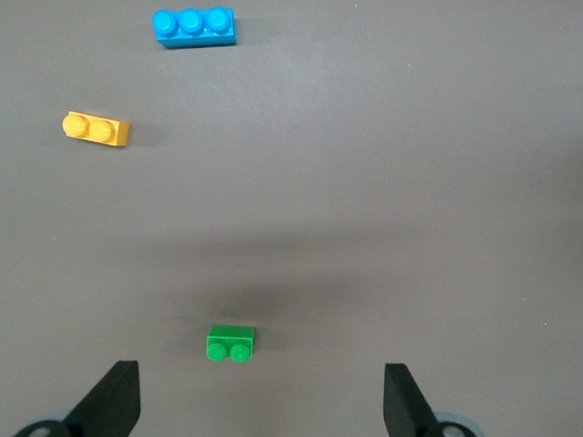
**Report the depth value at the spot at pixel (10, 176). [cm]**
55.3 centimeters

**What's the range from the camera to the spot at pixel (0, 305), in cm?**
58.4 centimeters

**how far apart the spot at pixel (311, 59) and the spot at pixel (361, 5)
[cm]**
9.3 centimeters

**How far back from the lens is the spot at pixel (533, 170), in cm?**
57.8 centimeters

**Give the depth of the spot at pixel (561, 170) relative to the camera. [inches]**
22.8 inches

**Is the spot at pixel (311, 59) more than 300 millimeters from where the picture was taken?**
yep

